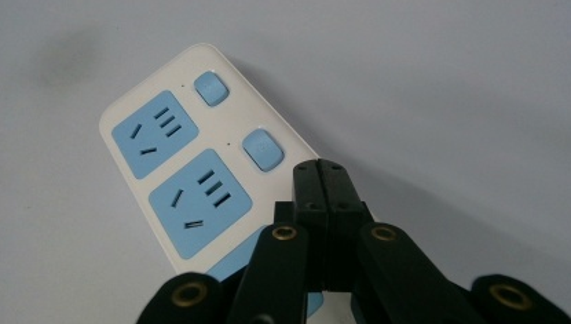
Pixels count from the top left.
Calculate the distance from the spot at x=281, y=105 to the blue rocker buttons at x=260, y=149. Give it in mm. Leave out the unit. 50
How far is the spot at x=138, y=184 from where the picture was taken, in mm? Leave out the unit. 127
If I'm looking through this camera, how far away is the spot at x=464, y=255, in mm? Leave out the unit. 121
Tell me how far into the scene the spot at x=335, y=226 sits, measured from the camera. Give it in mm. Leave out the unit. 74
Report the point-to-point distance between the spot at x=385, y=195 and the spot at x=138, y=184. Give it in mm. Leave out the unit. 109
